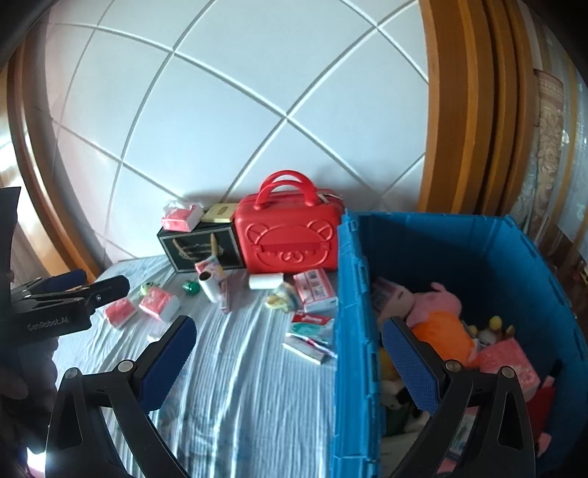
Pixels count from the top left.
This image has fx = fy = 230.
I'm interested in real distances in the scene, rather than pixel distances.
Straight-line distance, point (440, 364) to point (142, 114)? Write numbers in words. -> eight hundred forty-eight millimetres
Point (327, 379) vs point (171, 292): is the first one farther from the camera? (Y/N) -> N
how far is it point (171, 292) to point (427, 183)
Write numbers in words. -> nine hundred twenty-five millimetres
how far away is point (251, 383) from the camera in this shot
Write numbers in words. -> four hundred fifty-one millimetres
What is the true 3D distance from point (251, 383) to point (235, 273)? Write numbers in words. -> three hundred eighty-three millimetres
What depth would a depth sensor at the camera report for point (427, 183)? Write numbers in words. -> six hundred four millimetres
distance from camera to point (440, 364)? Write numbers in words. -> sixty-six millimetres
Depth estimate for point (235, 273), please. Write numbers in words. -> seven hundred forty-one millimetres
